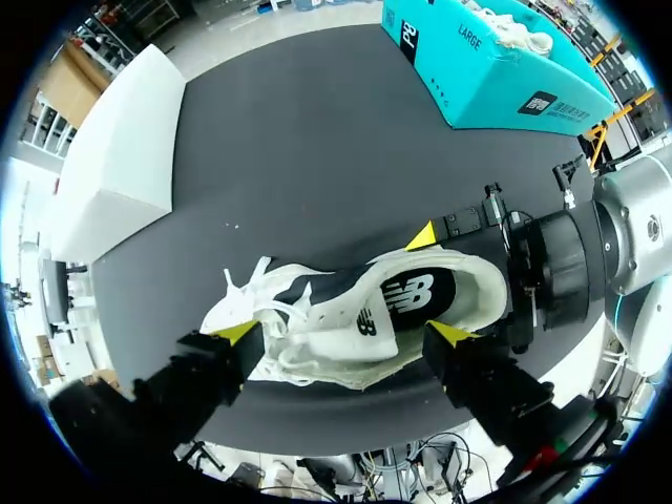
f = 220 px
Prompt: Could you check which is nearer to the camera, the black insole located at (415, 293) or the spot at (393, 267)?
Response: The spot at (393, 267), I think.

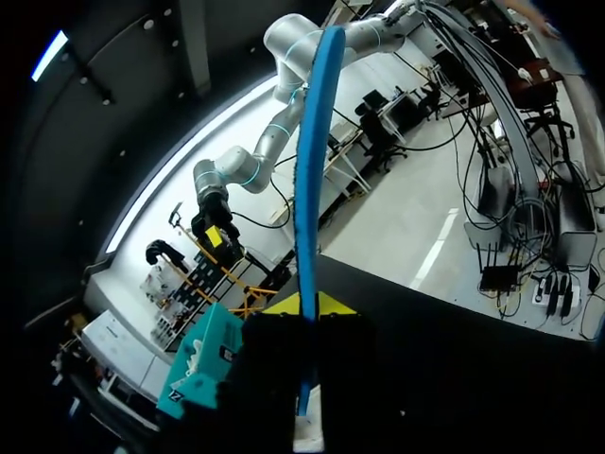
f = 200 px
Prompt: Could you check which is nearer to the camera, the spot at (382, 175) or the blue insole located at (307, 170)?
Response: The blue insole located at (307, 170), I think.

